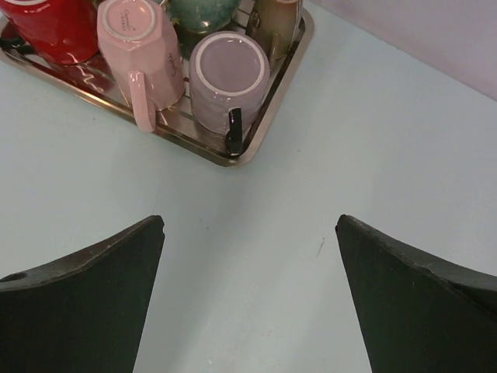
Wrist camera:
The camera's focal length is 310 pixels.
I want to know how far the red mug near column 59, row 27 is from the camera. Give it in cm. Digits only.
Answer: 32.2
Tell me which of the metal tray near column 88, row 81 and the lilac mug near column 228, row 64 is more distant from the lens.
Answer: metal tray
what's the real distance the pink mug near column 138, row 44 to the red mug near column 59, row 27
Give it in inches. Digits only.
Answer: 4.8
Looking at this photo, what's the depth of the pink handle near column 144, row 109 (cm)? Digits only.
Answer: 31.2
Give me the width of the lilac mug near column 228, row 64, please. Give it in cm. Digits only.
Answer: 8.0
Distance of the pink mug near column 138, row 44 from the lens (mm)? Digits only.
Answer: 273
